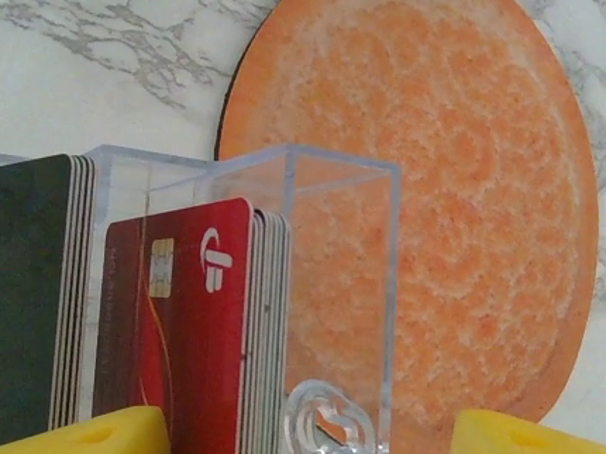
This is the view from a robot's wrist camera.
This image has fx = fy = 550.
The z-distance from the camera to the credit cards seen at column 195, row 381 is 0.094 meters.
The credit cards seen at column 195, row 381 and the orange plate seen at column 420, row 198 are 0.154 meters apart.
Measured from the camera, pixel column 207, row 216 is 0.098 meters away.
The direct distance between pixel column 78, row 61 and pixel column 158, row 320 works out to 0.102 meters.
Taking the orange plate seen at column 420, row 198 as the reference, pixel column 567, row 138 is farther away by 0.056 meters.
The straight-line distance between pixel column 112, row 134 and pixel column 152, row 447 is 0.114 meters.
The range from the camera to pixel column 78, row 61 is 0.170 meters.
From the lens, pixel column 112, row 134 is about 0.173 meters away.
